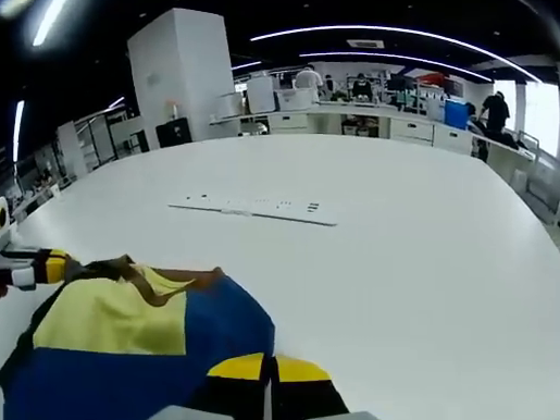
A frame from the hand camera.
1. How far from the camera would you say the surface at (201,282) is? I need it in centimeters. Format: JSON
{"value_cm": 17.1}
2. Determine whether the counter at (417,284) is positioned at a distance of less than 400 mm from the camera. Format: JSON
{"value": true}
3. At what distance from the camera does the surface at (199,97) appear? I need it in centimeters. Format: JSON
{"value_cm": 245.4}
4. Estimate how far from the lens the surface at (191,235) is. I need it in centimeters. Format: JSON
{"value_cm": 29.2}
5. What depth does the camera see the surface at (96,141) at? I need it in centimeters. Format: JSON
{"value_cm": 430.5}
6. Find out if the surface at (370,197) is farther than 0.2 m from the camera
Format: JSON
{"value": true}
